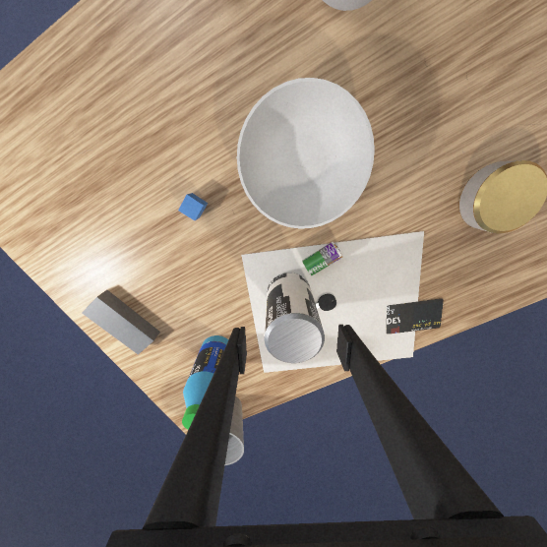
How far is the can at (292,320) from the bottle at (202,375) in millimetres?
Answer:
Somewhere around 162 millimeters.
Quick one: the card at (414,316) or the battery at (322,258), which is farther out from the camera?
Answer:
The card sits farther back.
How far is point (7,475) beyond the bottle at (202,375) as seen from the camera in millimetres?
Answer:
Around 1407 millimeters deeper.
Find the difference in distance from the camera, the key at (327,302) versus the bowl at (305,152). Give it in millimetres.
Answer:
The gap is 77 millimeters.
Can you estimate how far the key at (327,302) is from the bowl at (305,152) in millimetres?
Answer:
roughly 212 millimeters
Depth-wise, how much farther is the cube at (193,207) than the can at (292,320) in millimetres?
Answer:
The cube at (193,207) is farther by 55 millimeters.
